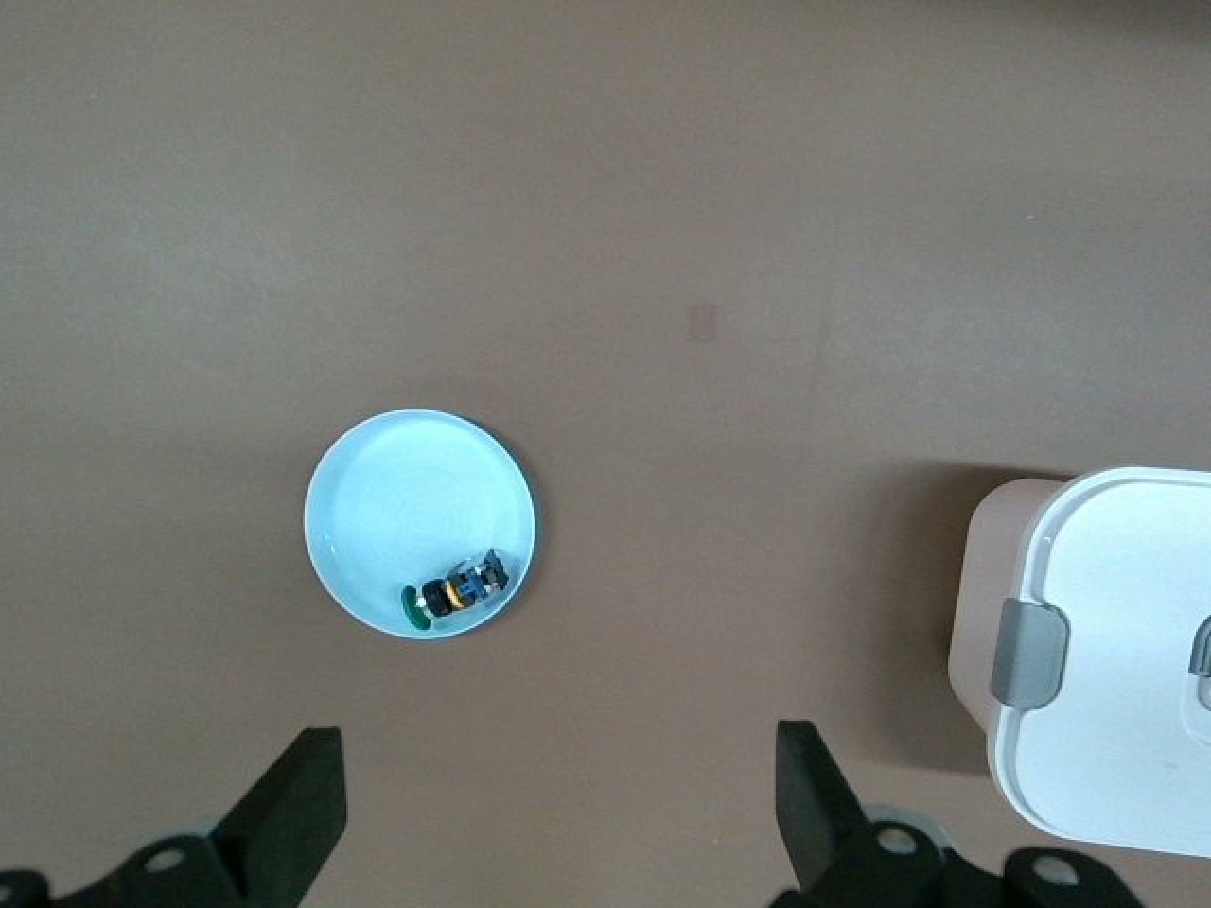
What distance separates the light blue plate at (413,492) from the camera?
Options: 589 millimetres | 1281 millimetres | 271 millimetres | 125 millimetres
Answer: 589 millimetres
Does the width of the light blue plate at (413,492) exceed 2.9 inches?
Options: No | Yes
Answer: Yes
